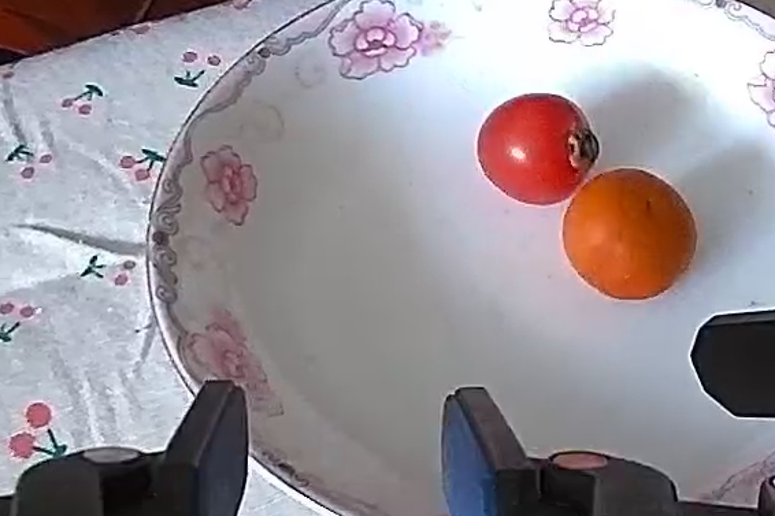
<question>How much jaw opening does the small orange @ (625, 231) require? A rough figure will do.</question>
<answer>3 cm</answer>
<question>How far off is the small orange @ (625, 231) from whoever took this picture? A rough figure will do.</question>
<answer>22 cm</answer>
<question>Find the depth of the small red tomato. A rough figure will do.</question>
<answer>25 cm</answer>
